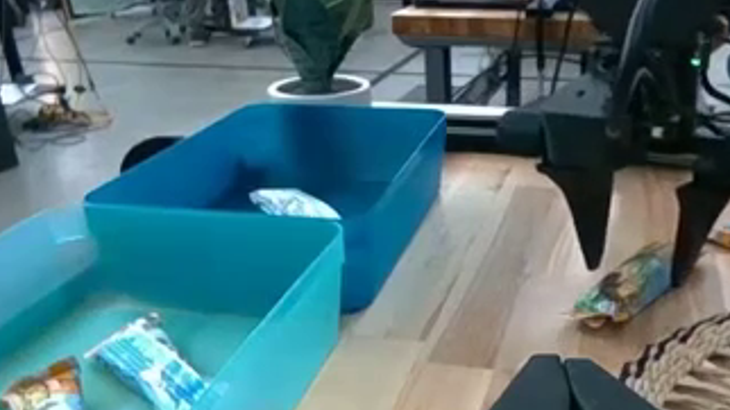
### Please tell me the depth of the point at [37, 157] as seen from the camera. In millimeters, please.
About 3932 millimeters

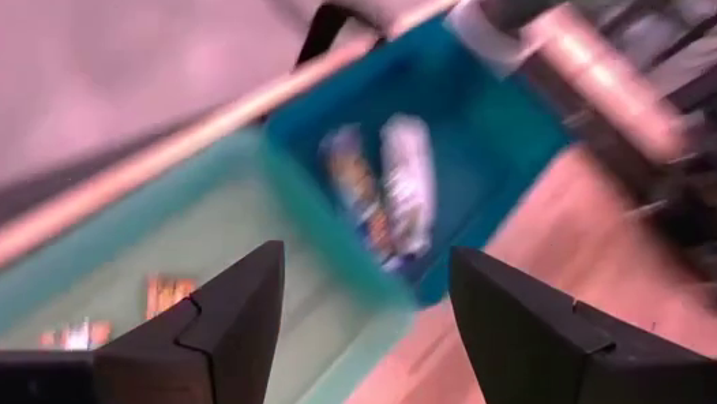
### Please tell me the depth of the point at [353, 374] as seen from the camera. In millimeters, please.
About 344 millimeters

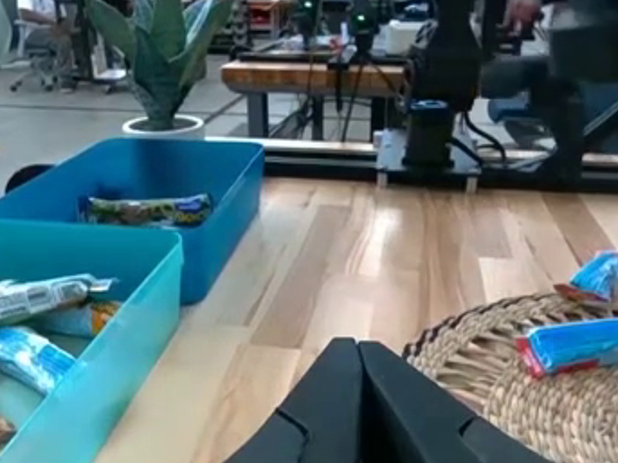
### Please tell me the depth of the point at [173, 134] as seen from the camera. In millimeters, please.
About 683 millimeters

